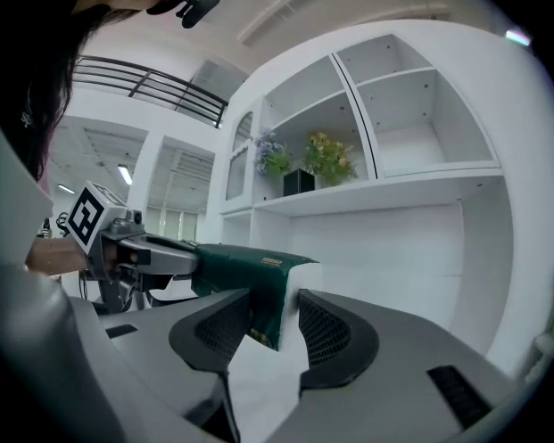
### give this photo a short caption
gripper in front of a white shelf unit

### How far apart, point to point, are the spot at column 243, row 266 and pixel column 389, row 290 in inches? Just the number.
19.9

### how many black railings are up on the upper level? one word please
one

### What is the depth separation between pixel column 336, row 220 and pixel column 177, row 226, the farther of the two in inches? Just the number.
184.4

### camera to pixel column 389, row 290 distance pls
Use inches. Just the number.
13.6

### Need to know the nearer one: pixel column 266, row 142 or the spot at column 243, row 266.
spot at column 243, row 266

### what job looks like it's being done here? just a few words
handling a green book near shelves

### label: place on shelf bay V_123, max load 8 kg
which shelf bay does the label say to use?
the label says to use shelf bay V_123.

